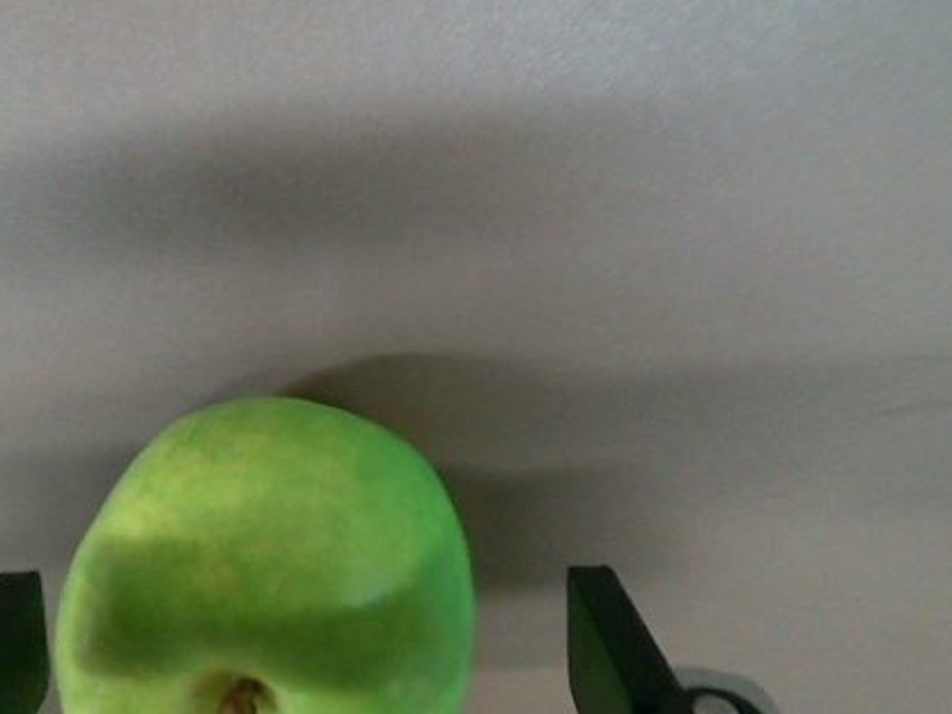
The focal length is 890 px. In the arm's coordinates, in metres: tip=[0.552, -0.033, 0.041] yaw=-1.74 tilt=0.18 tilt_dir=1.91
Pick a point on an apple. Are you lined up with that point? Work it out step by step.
Apple: at (264, 621)
Spot straight below the gripper: (307, 586)
Offset right in the image ~ -0.004 m
Offset up in the image ~ 0.002 m
Image right, in the arm's axes = (cos(yaw), sin(yaw)) = (cos(-1.74), sin(-1.74)) = (-0.168, -0.986)
Image up, in the arm's axes = (-sin(yaw), cos(yaw)) = (0.986, -0.168)
Move = offset right * image right + offset up * image up = -0.004 * (-0.168, -0.986) + 0.002 * (0.986, -0.168) = (0.003, 0.004) m
New position = tip + move = (0.552, -0.033) + (0.003, 0.004) = (0.555, -0.029) m
Length of the move = sqrt(0.003**2 + 0.004**2) = 0.005 m
Lined up (within 0.02 m)? 0.005 < 0.02, so yes
